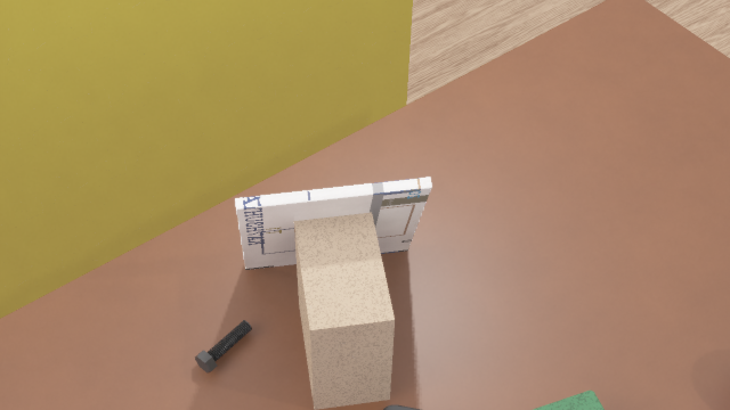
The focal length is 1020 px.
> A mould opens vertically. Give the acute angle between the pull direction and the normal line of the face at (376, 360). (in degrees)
approx. 90 deg
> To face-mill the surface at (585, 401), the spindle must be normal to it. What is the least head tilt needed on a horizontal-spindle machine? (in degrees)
approx. 90 deg
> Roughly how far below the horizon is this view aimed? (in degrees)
approx. 49 deg
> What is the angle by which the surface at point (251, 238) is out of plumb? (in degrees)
approx. 21 deg
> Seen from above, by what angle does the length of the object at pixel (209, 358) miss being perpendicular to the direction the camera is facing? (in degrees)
approx. 49 deg
